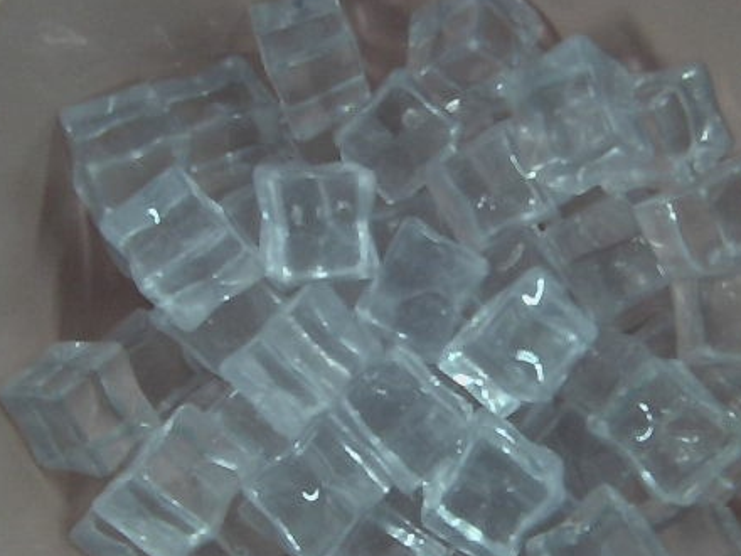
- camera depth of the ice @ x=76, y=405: 6 inches
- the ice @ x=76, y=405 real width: 1 inch
